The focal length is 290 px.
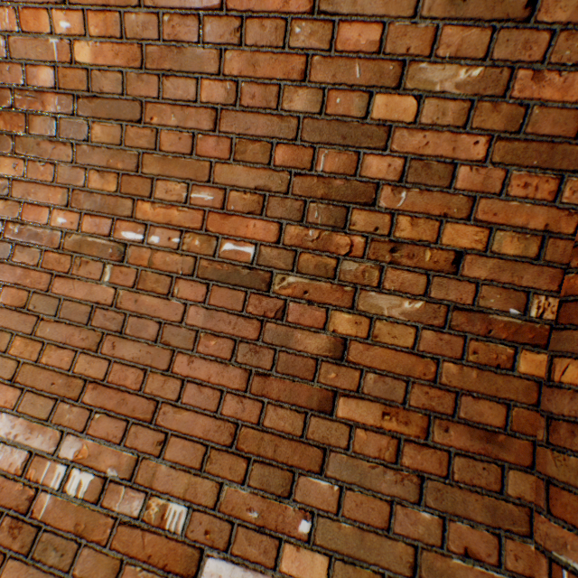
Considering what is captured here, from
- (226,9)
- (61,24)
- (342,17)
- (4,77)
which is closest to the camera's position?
(342,17)

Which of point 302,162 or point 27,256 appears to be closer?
point 302,162

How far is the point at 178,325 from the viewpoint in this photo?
44.2 inches

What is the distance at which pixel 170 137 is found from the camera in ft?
3.68

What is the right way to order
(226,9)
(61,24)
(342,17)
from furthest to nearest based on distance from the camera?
1. (61,24)
2. (226,9)
3. (342,17)

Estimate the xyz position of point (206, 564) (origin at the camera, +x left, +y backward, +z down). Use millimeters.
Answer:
(255, -891, 850)

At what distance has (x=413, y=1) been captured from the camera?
86 centimetres

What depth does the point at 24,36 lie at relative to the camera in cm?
115

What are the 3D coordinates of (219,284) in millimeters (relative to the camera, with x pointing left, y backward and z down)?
(271, -1118, -19)

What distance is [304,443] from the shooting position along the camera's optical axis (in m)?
0.98

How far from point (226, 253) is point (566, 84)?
3.89ft

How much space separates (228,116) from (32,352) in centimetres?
122

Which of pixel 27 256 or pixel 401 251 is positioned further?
pixel 27 256

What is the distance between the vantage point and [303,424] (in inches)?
39.1

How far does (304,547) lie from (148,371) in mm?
784

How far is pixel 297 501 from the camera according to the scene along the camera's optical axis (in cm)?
93

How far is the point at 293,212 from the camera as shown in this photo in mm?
1067

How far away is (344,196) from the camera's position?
103cm

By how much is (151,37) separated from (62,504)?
5.49 ft

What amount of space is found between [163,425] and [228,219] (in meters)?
0.80

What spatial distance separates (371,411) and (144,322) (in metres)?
0.91

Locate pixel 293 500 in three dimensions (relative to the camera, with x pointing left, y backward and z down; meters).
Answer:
(-0.01, -0.93, 0.68)

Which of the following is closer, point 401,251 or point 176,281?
point 401,251
